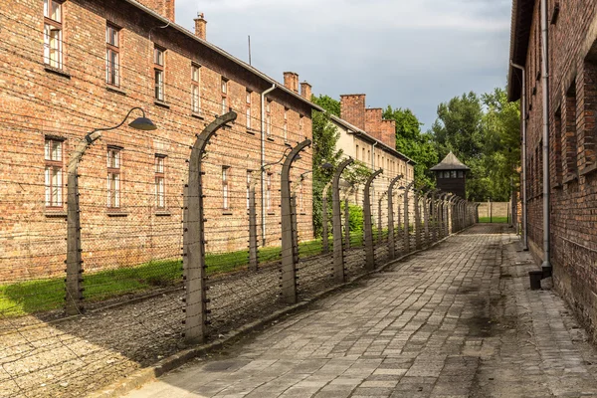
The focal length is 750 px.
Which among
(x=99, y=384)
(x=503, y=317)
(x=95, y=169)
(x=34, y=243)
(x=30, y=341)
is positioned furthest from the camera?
(x=95, y=169)

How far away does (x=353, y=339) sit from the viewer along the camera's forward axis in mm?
8086

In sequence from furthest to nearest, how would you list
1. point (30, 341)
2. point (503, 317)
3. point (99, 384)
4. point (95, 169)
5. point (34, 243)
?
point (95, 169)
point (34, 243)
point (503, 317)
point (30, 341)
point (99, 384)

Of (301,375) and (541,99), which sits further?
(541,99)

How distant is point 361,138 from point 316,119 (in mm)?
8719

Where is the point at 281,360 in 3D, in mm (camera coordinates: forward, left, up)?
(7031, 163, -1510)

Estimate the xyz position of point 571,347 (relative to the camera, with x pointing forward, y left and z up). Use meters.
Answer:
(7.42, -2.69, -1.47)

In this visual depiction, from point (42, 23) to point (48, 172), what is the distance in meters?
3.23

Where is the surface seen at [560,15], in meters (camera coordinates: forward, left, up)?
(11.58, -4.03, 2.82)

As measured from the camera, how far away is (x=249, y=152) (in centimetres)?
2830

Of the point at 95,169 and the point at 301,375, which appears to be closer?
the point at 301,375

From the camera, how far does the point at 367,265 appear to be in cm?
1762

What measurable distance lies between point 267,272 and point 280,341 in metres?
8.74

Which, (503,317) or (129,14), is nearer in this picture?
(503,317)

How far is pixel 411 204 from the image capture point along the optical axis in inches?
2360

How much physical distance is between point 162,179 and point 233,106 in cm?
624

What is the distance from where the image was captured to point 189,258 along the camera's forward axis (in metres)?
7.90

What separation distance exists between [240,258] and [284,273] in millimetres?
8620

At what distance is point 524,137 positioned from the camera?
25.4 metres

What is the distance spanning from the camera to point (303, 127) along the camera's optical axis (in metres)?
36.6

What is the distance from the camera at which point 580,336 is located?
803 cm

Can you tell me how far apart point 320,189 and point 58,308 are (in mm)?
27542

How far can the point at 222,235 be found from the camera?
81.8ft
